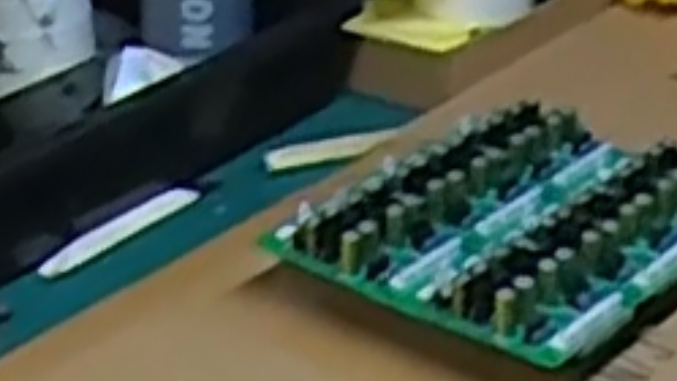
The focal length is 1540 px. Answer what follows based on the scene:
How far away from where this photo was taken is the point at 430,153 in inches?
32.48

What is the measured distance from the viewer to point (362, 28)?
40.15 inches

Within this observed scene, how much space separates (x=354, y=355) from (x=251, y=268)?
7.0cm

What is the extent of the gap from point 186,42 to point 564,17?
0.927 feet

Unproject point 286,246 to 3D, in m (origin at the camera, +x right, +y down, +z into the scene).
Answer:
(-0.025, 0.027, 0.755)

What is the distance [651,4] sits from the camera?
1.149 metres

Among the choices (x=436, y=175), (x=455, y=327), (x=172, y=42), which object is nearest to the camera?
(x=455, y=327)

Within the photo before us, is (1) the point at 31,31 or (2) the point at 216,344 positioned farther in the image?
(1) the point at 31,31

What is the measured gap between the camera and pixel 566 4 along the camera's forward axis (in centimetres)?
110.1

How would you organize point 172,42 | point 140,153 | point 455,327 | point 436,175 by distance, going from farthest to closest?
point 172,42 → point 140,153 → point 436,175 → point 455,327

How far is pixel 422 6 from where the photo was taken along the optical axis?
109.4 centimetres

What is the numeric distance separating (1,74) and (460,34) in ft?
1.022

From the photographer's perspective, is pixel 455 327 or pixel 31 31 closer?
pixel 455 327

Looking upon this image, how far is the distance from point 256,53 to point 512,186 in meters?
0.218

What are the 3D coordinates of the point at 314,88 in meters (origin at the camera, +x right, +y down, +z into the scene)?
(-0.016, -0.066, 0.993)

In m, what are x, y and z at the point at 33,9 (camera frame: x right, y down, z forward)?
(-0.194, -0.115, 0.971)

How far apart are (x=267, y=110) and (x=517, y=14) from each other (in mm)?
212

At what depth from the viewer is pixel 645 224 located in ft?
2.532

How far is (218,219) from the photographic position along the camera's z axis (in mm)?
878

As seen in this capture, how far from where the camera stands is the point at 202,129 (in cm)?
93.4

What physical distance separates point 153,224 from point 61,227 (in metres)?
0.058

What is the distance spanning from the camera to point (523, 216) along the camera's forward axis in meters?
0.795

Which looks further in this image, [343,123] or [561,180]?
[343,123]
